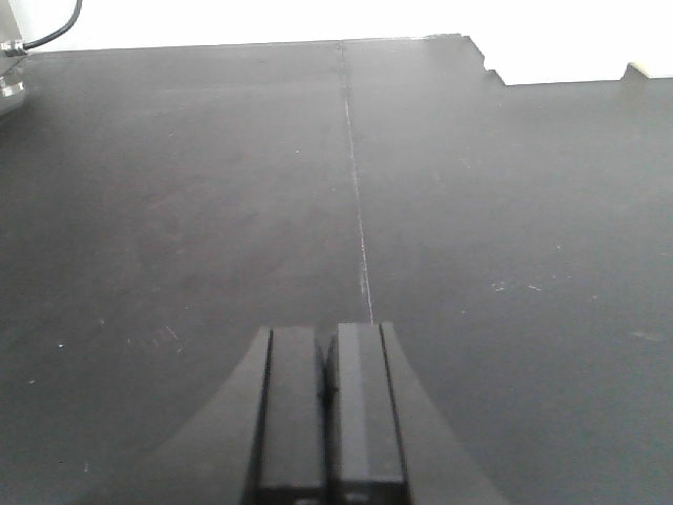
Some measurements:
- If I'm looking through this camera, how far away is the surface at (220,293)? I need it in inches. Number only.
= 13.2
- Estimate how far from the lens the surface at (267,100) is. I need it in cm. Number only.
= 58.5
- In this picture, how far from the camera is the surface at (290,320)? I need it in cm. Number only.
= 31.4
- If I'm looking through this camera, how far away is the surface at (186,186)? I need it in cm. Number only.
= 44.3
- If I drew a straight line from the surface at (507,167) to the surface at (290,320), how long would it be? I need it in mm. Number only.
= 243
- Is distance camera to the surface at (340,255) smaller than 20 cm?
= no
